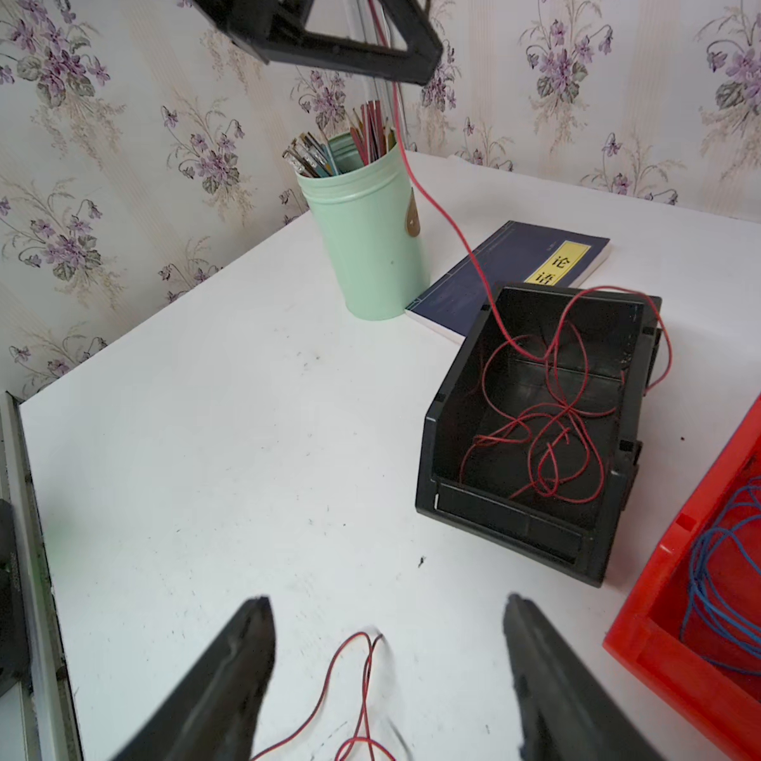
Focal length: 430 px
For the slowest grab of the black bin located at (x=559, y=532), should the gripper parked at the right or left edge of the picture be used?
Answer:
Left
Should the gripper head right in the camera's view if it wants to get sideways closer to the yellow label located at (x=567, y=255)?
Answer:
Yes
